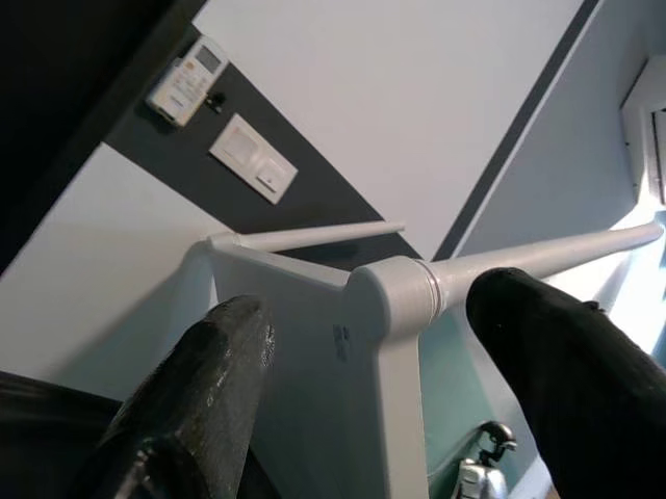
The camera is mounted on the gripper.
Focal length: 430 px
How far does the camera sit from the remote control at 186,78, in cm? It's roughly 57.0cm from the lens.
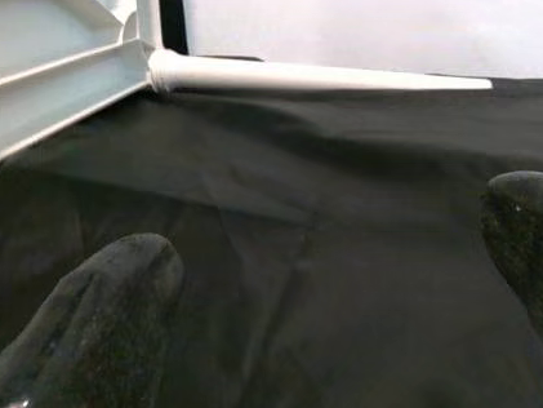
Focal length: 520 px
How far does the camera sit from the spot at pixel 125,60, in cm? It's roughly 51.5cm from the lens.
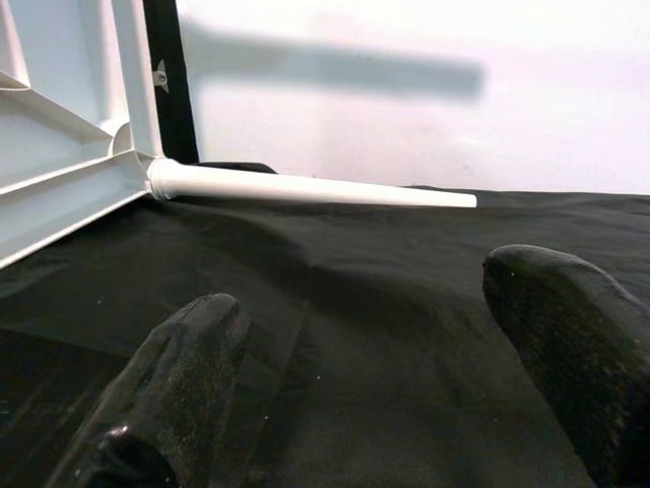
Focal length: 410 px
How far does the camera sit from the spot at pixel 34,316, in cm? It's roughly 26.2cm from the lens.
